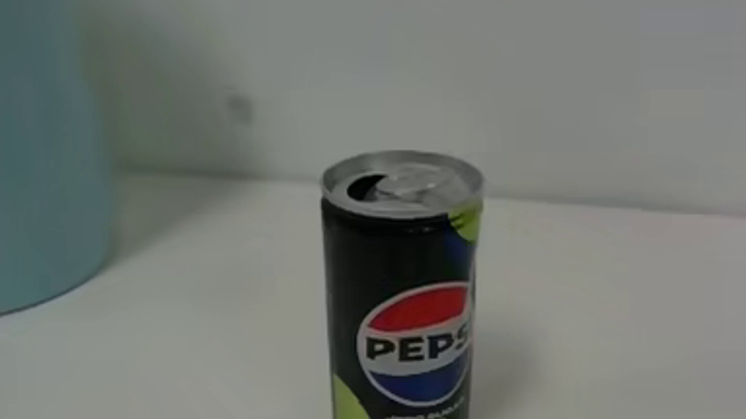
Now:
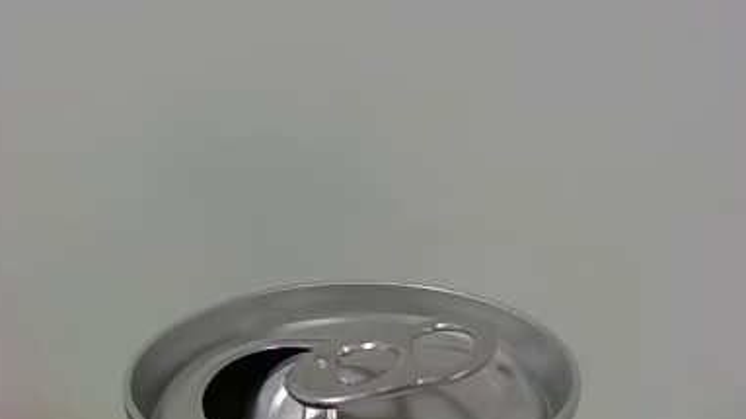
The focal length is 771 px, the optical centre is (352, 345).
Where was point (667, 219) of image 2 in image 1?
out of view
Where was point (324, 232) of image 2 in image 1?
out of view
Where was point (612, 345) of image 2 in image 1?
out of view
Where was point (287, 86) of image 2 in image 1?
out of view
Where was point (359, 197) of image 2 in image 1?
out of view
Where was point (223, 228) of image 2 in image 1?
out of view
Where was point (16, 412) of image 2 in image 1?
out of view
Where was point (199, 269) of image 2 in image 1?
out of view
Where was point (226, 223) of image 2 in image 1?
out of view
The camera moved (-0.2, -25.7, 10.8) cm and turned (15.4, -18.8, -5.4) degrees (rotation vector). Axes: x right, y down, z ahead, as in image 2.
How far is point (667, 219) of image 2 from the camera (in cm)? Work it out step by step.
In image 1: out of view, so can't triangulate
Depth ≈ 29.2 cm
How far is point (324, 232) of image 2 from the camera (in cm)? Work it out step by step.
In image 1: out of view, so can't triangulate
Depth ≈ 38.2 cm
